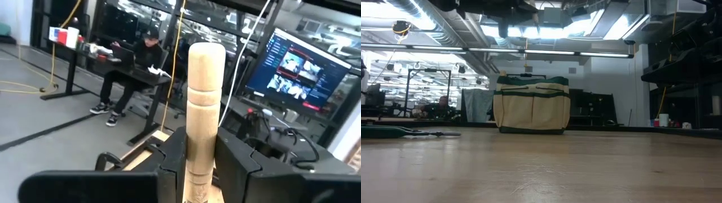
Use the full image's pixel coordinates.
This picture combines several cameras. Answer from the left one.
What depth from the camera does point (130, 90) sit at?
2.46 m

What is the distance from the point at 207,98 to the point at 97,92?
3524 mm

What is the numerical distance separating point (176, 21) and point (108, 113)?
7.133 ft

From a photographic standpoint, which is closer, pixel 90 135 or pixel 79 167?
pixel 79 167

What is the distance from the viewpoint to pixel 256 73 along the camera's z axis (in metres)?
1.03

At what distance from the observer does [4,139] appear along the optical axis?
1617 millimetres

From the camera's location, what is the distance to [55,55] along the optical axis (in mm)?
4051

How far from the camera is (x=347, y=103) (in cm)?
301.6

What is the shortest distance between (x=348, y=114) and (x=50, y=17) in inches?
242.90

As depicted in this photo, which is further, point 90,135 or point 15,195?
point 90,135

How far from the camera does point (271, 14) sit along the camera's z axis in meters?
2.92

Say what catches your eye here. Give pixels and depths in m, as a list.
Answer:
- desk (137,73): 2.104 m

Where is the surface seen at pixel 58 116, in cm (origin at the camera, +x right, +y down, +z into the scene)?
(-150.6, 16.0, 220.1)

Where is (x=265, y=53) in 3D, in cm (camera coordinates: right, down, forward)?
(44.9, -27.0, 98.0)

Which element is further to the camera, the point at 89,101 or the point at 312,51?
the point at 89,101

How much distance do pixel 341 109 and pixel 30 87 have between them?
4.95 metres

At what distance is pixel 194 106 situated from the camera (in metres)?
0.09

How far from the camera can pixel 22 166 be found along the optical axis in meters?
1.42
